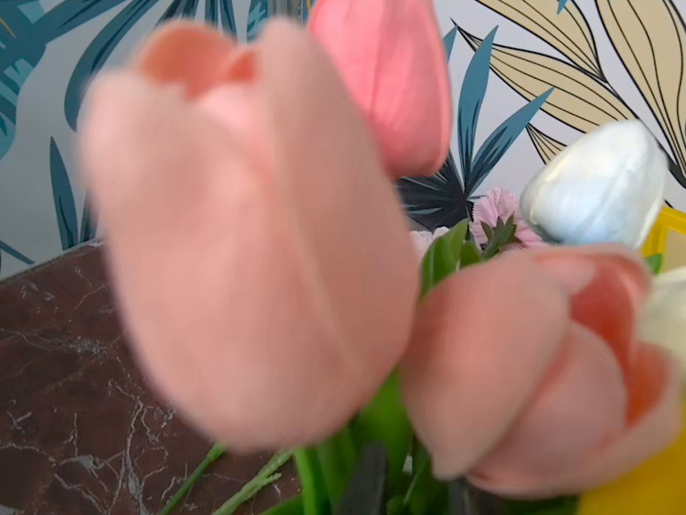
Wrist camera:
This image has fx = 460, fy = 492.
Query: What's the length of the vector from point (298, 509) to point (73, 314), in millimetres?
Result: approx 437 millimetres
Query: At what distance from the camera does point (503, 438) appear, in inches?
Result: 2.7 inches, roughly.
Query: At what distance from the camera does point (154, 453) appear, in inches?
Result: Roughly 15.4 inches.
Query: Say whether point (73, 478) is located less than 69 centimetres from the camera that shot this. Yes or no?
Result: yes
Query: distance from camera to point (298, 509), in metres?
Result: 0.113 metres or so.
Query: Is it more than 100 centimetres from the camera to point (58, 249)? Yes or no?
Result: no
